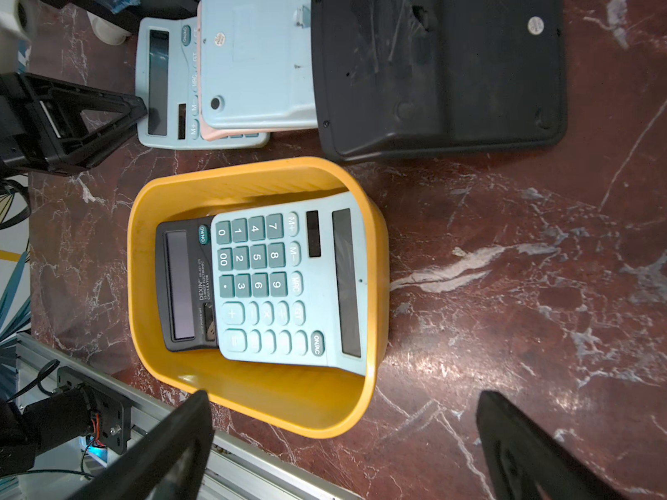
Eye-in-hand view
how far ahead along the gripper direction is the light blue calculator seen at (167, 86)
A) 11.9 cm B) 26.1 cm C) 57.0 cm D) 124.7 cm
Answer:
B)
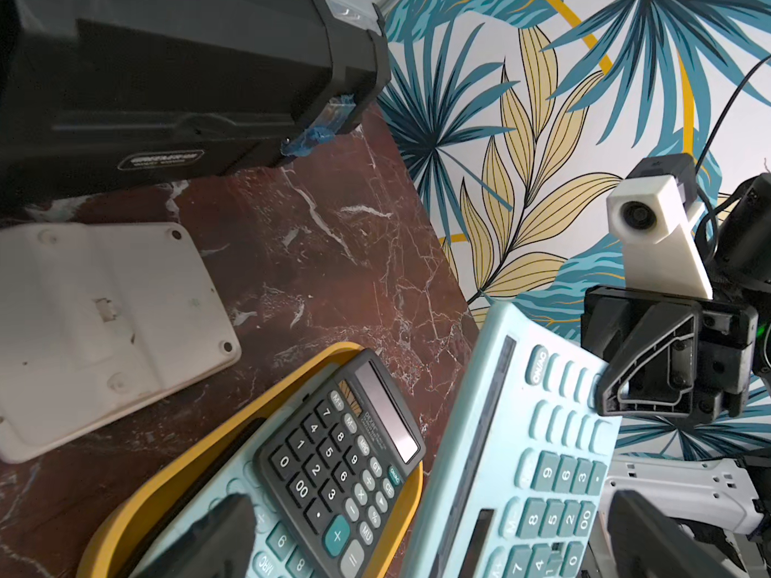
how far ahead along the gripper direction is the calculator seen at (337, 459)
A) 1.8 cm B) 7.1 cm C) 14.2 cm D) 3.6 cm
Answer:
C)
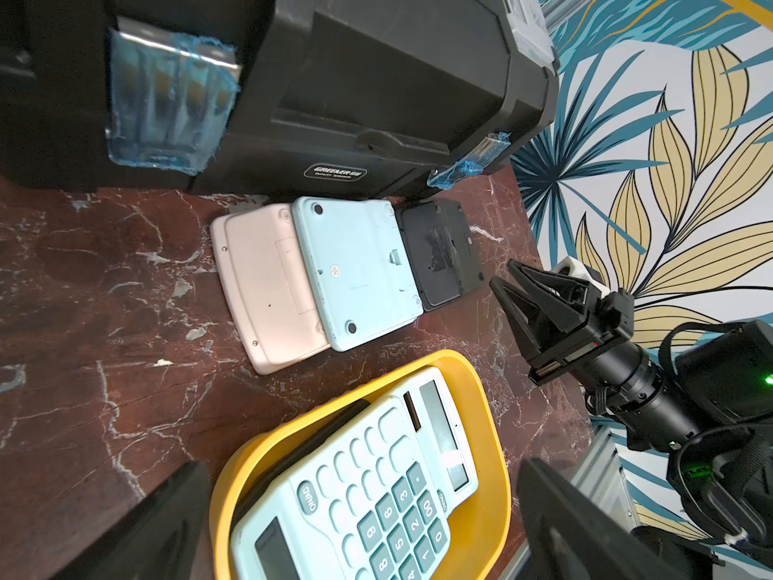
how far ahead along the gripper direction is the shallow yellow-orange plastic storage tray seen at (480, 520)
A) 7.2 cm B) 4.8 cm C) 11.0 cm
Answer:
C)
